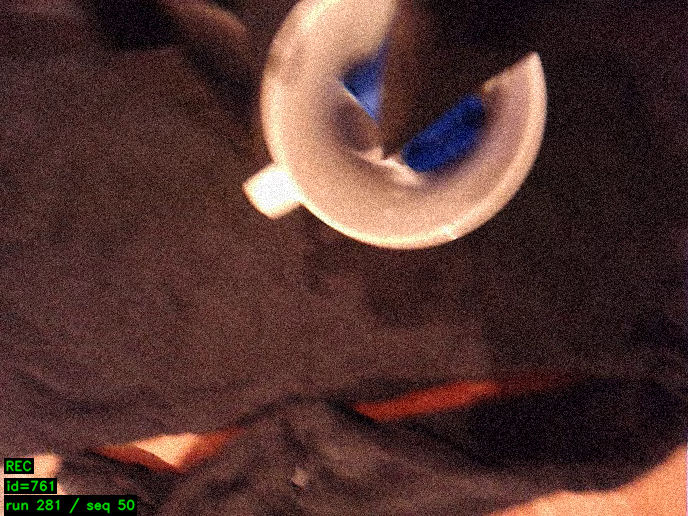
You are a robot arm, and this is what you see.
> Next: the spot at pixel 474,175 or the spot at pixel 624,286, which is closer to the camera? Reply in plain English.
The spot at pixel 474,175 sits closer.
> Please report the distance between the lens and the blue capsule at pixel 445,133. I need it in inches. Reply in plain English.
The camera is 7.1 inches from the blue capsule at pixel 445,133.
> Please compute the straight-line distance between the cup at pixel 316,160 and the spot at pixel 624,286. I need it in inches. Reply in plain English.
My estimate is 5.9 inches.
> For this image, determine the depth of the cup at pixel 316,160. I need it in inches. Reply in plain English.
About 6.8 inches from the camera.
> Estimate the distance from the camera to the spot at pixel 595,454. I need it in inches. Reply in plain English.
Maybe 8.8 inches.
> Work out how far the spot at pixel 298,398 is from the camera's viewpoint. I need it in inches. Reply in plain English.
It's roughly 11.2 inches from the lens.
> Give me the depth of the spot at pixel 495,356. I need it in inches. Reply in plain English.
Depth: 9.5 inches.
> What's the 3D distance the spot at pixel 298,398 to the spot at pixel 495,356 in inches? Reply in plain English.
~4.5 inches
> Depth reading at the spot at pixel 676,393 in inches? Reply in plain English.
8.3 inches.
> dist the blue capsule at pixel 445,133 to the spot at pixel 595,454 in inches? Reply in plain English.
That's roughly 6.4 inches.
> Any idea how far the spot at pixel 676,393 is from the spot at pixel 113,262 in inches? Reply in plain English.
Estimated: 11.5 inches.
